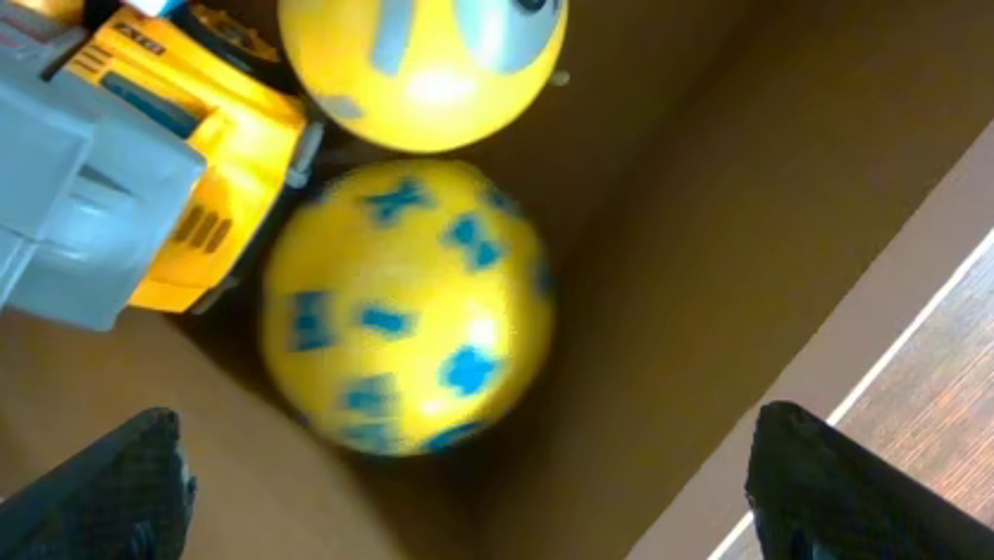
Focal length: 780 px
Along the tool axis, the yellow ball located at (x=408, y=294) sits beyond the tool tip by 2.1 inches.
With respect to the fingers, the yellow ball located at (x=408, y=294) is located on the left.
